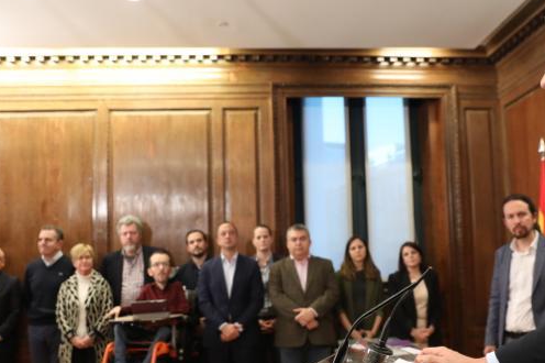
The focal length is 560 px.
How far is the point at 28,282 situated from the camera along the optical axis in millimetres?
4776

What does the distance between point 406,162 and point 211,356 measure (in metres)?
2.94

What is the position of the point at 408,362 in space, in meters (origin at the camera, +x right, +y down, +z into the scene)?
(0.27, 0.36, 1.08)

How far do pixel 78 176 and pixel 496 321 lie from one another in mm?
3783

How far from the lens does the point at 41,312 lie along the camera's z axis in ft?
15.1

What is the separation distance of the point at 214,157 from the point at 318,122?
1.27 meters

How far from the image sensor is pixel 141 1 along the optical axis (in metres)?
4.36

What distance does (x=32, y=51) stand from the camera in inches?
209

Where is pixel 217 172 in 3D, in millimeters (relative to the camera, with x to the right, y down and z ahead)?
(-494, -79, 5213)

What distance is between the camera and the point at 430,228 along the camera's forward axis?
218 inches

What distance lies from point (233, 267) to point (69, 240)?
1.73m

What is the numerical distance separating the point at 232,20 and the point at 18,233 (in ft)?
8.64

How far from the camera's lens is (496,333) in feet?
10.3

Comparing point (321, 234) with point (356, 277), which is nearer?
point (356, 277)

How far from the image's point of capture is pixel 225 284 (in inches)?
164

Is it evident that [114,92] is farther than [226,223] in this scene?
Yes

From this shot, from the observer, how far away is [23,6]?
4433 millimetres

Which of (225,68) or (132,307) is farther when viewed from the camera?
(225,68)

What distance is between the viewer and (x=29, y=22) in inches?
186

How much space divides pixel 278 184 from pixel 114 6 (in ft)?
6.41

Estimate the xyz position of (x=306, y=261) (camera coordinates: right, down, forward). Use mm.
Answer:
(261, 615, 4304)
